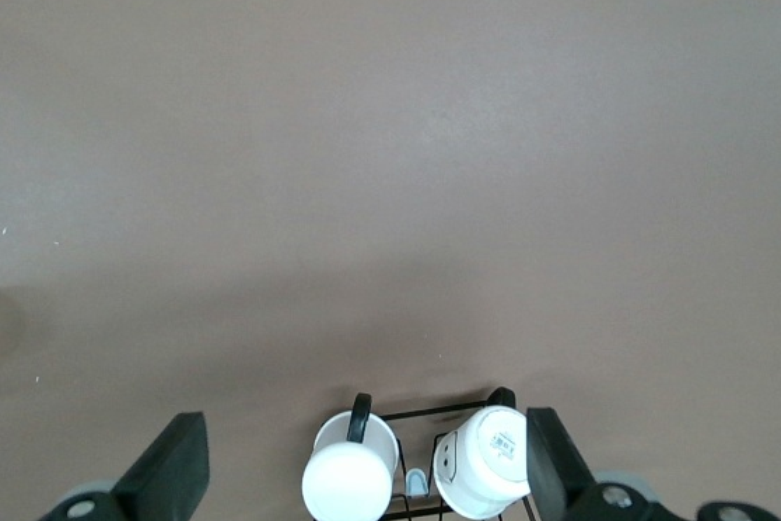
Compute the lateral displacement of the cup seen at column 349, row 472 from the center of the fingertips. Give it in cm. Positive means right. Answer: -3.8
What's the image-vertical offset of the cup seen at column 349, row 472 from the gripper's line in the wrist camera? Give it in cm. Use signs: + is up. Answer: -21.7
How far forward is the cup seen at column 349, row 472, measured from the fingertips along where the gripper points? Give it in cm. Answer: 32.6
